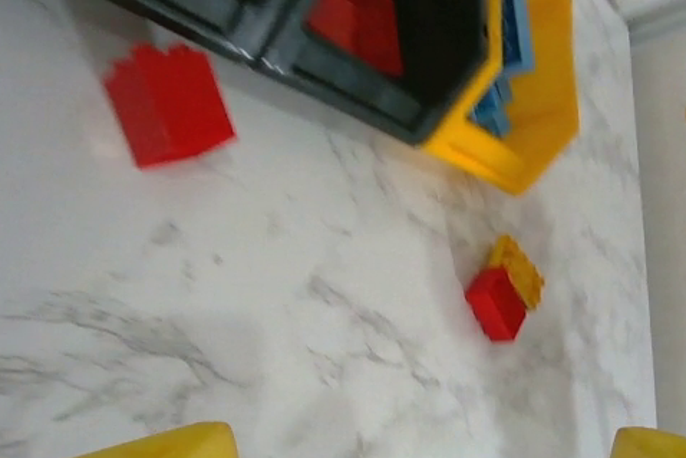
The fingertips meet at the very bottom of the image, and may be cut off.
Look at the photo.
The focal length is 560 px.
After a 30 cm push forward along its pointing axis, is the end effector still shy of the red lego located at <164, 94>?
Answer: nope
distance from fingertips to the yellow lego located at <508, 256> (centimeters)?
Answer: 34.5 cm
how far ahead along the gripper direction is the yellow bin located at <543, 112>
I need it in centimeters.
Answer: 36.6 cm
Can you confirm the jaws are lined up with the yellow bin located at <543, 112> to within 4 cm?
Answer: nope
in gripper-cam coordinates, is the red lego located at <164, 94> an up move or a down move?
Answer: up
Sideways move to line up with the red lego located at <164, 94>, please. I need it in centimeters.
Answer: left: 10.3 cm
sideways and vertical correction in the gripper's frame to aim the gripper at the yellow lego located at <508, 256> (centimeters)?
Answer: right: 6.2 cm, then down: 12.4 cm
